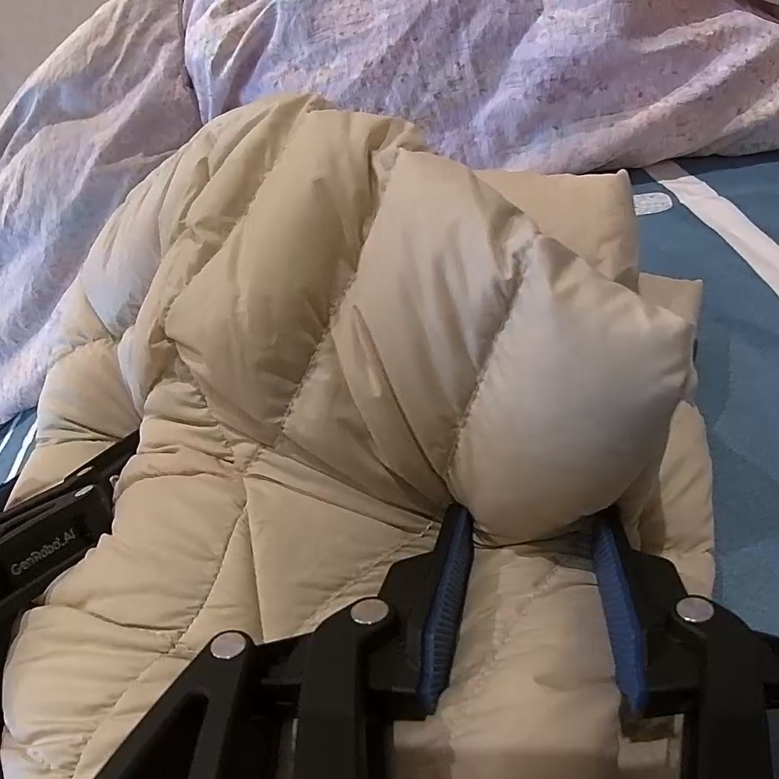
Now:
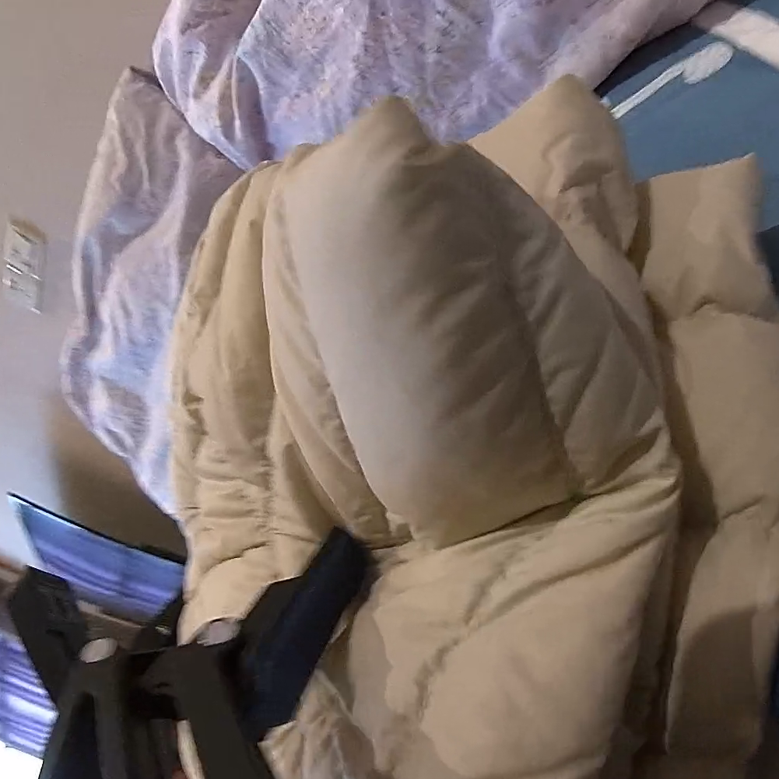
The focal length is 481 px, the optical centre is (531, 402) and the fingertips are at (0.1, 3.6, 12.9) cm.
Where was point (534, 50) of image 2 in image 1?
[511, 135]
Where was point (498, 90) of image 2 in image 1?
[462, 155]
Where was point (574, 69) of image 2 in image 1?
[538, 167]
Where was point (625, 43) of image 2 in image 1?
[587, 162]
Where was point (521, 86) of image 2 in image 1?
[482, 160]
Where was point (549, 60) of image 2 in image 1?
[518, 149]
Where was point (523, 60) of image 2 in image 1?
[498, 139]
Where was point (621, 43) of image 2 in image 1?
[584, 161]
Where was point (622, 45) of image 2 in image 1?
[584, 163]
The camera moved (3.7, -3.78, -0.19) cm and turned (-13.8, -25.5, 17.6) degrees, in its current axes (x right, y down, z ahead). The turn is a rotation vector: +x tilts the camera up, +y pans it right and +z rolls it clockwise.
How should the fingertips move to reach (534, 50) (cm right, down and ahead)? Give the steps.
In image 1: (511, 135)
Lens distortion: too large to triangulate
Depth: about 23.3 cm
Right of the camera: about 0.1 cm
Down from the camera: about -21.3 cm
From the fingertips = (right, down, depth) - fingertips = (0.1, -21.3, 23.3) - (0.1, 3.6, 12.9) = (0.0, -24.9, 10.4) cm
Is that point where the fingertips would close? no
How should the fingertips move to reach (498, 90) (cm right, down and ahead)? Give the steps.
In image 1: (462, 155)
Lens distortion: too large to triangulate
Depth: about 25.9 cm
Right of the camera: about -2.1 cm
Down from the camera: about -19.8 cm
From the fingertips = (right, down, depth) - fingertips = (-2.1, -19.8, 25.9) - (0.1, 3.6, 12.9) = (-2.2, -23.4, 13.0) cm
Is that point where the fingertips would close? no
